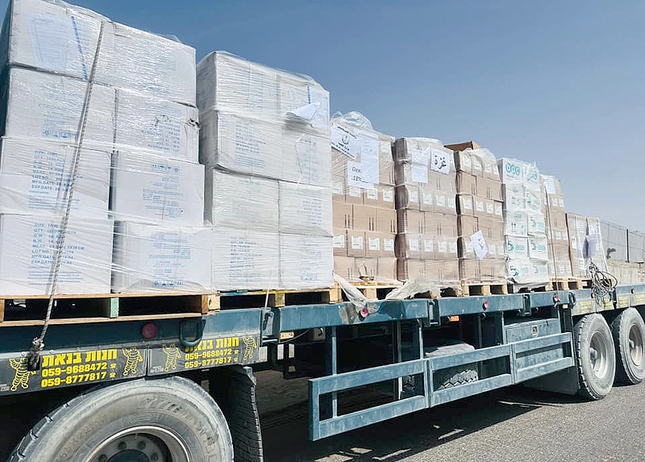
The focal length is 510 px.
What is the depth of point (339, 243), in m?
4.348
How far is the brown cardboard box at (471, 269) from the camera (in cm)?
543.0
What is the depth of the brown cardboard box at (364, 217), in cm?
461.7
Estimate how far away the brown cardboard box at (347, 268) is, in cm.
436.5
